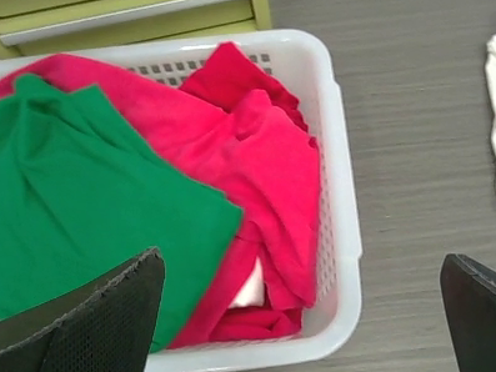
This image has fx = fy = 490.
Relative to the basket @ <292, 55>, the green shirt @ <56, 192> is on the left in the image.
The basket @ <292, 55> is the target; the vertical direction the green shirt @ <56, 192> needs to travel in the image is up.
